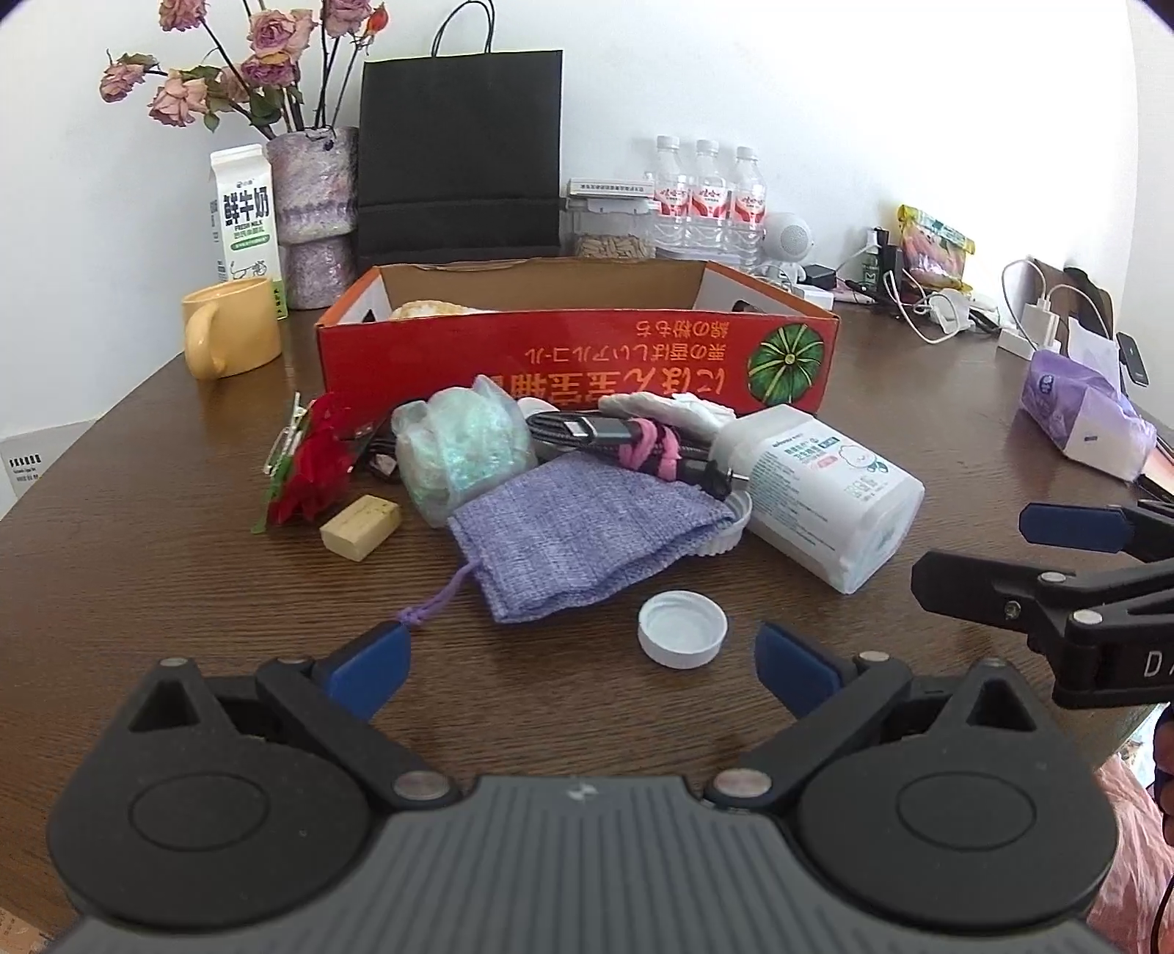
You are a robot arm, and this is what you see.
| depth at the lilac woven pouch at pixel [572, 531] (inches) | 7.7 |
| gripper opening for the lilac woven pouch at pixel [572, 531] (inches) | 3.2 |
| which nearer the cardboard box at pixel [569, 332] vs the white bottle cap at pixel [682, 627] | white bottle cap |
